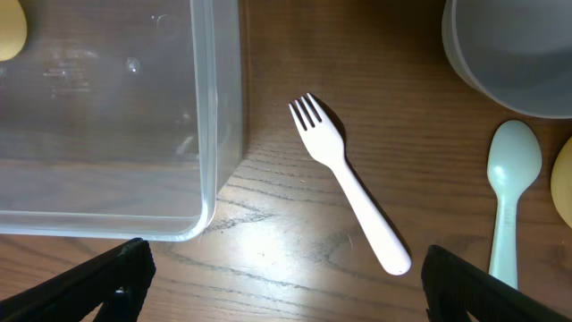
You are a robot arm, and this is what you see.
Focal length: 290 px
Taken left-right from the claw, the white fork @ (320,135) is located 2.6 centimeters right.
Centering the tool tip on the pale mint spoon calls for a sideways translation of 15.8 centimeters right.
